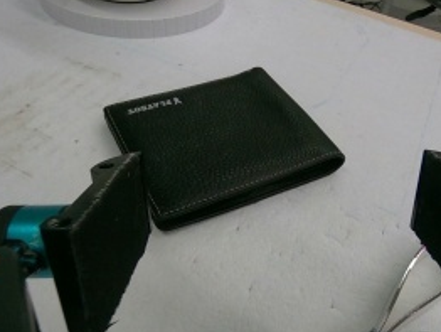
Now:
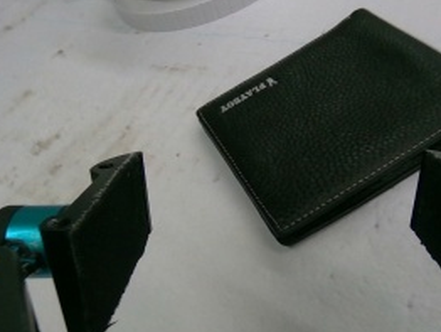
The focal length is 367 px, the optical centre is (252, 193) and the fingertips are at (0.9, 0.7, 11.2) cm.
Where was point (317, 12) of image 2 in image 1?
[226, 60]
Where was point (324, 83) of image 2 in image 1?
[219, 113]
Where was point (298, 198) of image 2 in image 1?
[180, 193]
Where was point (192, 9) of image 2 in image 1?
[118, 22]
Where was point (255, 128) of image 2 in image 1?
[155, 133]
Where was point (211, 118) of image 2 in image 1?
[117, 117]
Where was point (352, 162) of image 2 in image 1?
[228, 175]
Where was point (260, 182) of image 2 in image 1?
[151, 175]
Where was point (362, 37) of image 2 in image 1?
[256, 88]
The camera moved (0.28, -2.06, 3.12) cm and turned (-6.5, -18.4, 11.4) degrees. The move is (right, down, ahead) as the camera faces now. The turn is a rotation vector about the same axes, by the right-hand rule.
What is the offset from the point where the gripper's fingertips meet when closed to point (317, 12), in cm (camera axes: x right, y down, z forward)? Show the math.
Same point in image 1: (226, 60)
Lens distortion: small
Corrected for the turn = (226, 60) rotated by (6.5, 18.4, -11.4) degrees = (314, 4)
Parallax in y = 4 - 12 = -8 px, too small to triangulate
Depth ~ 24.0 cm
Right of the camera = (x - centre x) * depth / focal length = (317 - 252) * 24.0 / 367 = 4.3 cm
Down from the camera = (y - centre y) * depth / focal length = (12 - 193) * 24.0 / 367 = -11.8 cm
From the fingertips = (right, down, depth) - fingertips = (4.3, -11.8, 24.0) - (0.9, 0.7, 11.2) = (3.4, -12.5, 12.8) cm
Between the fingers? no
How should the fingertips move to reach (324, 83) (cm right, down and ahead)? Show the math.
Same point in image 1: (219, 113)
Lens distortion: small
Corrected for the turn = (219, 113) rotated by (6.5, 18.4, -11.4) degrees = (318, 63)
Parallax in y = 63 - 83 = -20 px
Pixels from centre = 63 - 193 = -130 px
Depth = (focal length * move down - pixels from centre * move ahead) / parallax = (367 * (-2.06) - (-130) * 3.12) / (-20) = (-756.02 - (-405.6)) / (-20) = -350.42 / (-20) = 17.5 cm
Right of the camera = (x - centre x) * depth / focal length = (324 - 252) * 17.5 / 367 = 3.4 cm
Down from the camera = (y - centre y) * depth / focal length = (83 - 193) * 17.5 / 367 = -5.2 cm
From the fingertips = (right, down, depth) - fingertips = (3.4, -5.2, 17.5) - (0.9, 0.7, 11.2) = (2.5, -5.9, 6.3) cm
Between the fingers? no
